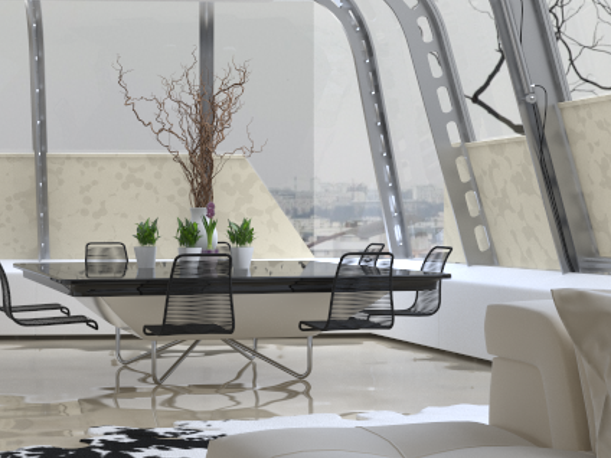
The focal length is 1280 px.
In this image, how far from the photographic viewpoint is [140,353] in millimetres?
10574

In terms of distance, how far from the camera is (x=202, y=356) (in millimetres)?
10361

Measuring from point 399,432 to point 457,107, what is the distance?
22.9 feet

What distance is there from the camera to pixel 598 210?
8.84 m

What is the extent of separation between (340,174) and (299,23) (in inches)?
59.7

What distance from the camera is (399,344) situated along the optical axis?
1131 centimetres

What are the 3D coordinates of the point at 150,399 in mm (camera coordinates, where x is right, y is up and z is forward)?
(-952, -1048, 7874)

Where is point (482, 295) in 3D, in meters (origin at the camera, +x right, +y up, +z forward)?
(1.34, -0.51, 9.70)

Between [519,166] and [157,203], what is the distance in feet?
12.7

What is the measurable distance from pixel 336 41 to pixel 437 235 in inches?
79.9

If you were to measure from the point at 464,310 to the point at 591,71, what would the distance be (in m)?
2.33

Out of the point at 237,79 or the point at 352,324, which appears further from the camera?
the point at 237,79

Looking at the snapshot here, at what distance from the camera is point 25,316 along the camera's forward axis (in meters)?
11.7

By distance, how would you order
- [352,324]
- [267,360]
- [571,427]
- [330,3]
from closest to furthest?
[571,427], [352,324], [267,360], [330,3]

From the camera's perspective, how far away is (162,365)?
9744mm

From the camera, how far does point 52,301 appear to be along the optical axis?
38.4 ft

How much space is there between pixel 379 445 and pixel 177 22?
8525 millimetres

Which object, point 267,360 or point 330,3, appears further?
point 330,3

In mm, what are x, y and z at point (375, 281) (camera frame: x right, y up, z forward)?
(440, -331, 8067)

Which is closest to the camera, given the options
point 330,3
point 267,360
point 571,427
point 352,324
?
point 571,427

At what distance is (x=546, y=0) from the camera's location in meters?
8.78

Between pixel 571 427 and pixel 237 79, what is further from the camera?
pixel 237 79

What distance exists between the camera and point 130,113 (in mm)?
11901
